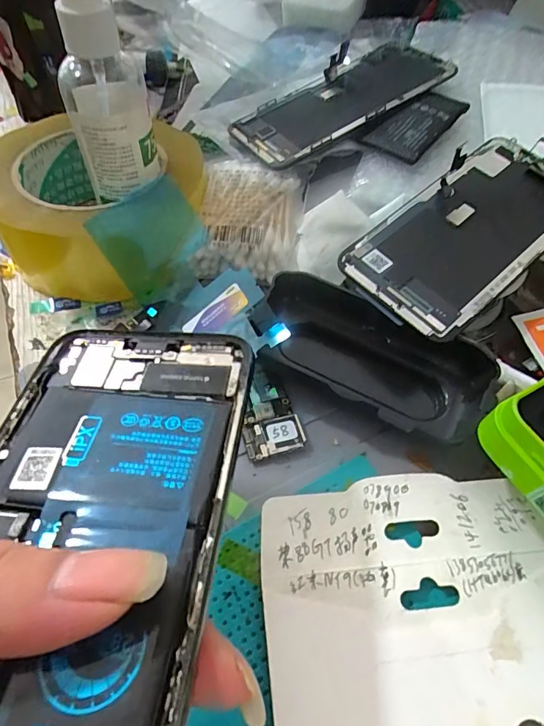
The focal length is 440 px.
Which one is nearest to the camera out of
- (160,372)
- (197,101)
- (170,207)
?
(160,372)

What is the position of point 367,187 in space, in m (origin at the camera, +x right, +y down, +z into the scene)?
(0.056, -0.102, 0.258)

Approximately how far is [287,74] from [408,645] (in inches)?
14.73

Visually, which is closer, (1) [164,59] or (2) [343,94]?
(2) [343,94]

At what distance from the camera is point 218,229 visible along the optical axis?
23.9 cm

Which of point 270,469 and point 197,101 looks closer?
point 270,469

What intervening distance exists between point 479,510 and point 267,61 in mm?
355

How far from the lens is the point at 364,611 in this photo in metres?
0.153

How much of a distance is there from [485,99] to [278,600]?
0.309m

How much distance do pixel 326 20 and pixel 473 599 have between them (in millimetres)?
416

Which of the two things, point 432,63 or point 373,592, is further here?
point 432,63

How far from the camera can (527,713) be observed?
0.141 meters

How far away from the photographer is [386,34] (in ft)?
1.155

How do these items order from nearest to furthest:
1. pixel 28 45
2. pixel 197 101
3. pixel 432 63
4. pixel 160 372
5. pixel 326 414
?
pixel 160 372 < pixel 326 414 < pixel 28 45 < pixel 432 63 < pixel 197 101

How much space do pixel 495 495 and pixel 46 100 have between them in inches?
14.58

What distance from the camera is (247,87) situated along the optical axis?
338 mm

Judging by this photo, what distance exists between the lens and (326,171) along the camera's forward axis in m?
0.276

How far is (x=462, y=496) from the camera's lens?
180 mm

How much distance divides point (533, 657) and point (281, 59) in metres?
0.403

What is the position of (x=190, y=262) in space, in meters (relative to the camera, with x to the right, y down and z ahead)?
(-0.045, -0.055, 0.242)

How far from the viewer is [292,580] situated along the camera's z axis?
156 mm

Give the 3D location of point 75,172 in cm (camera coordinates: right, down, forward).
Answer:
(-12.4, -12.0, 27.9)

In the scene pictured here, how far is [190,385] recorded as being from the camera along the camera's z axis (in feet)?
0.442
